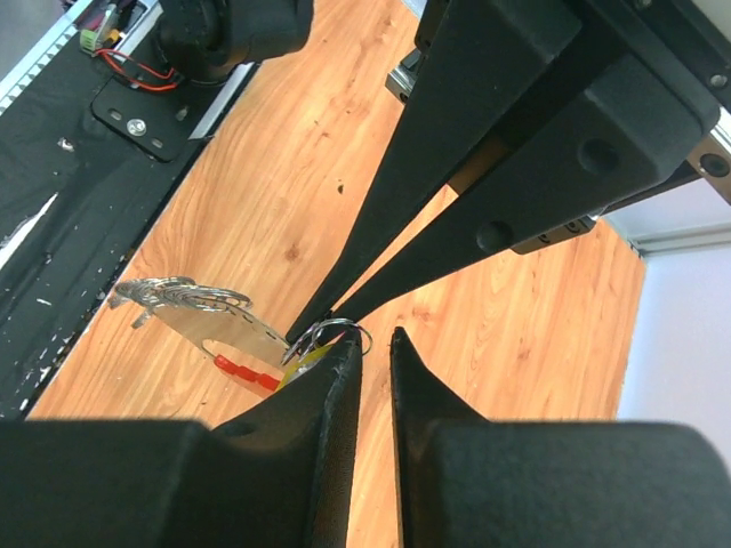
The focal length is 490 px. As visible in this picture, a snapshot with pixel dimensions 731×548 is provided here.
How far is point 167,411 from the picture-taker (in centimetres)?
40.1

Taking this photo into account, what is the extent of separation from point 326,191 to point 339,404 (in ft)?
1.362

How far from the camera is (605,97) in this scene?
79 millimetres

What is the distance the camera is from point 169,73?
414 mm

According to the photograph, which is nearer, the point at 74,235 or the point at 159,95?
the point at 74,235

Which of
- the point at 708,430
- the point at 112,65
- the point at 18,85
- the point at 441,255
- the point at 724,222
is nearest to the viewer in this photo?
the point at 441,255

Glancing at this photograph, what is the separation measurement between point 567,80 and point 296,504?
84 mm

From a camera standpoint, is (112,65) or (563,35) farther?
(112,65)

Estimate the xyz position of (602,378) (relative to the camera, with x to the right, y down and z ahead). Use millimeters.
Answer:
(370, 163, 743)

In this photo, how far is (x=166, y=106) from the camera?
16.39 inches

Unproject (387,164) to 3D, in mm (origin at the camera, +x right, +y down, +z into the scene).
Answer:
(6, -26, 119)

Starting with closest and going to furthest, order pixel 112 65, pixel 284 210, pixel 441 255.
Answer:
pixel 441 255 < pixel 112 65 < pixel 284 210

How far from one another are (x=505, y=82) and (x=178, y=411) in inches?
15.42

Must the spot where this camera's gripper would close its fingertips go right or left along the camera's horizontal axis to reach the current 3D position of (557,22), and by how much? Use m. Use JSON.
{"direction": "right", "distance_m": 0.029}

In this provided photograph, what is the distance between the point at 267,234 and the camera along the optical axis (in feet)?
1.517

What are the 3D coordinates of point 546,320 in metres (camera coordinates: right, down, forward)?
(0.255, 0.065, 0.677)

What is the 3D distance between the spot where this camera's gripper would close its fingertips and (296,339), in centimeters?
2.5

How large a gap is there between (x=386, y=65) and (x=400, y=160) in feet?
1.621

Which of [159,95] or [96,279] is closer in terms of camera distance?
[96,279]

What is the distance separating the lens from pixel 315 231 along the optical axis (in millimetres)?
490

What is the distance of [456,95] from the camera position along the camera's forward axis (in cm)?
9.6

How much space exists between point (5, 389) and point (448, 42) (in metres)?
0.386

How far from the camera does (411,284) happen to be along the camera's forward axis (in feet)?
0.434

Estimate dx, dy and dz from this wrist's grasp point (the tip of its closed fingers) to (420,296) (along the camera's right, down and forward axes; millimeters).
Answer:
(60, 7, 407)

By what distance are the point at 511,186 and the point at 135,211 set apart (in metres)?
0.369

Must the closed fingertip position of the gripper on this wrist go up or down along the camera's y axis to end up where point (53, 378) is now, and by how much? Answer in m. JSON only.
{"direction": "down", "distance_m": 0.056}

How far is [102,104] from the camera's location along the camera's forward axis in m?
0.390
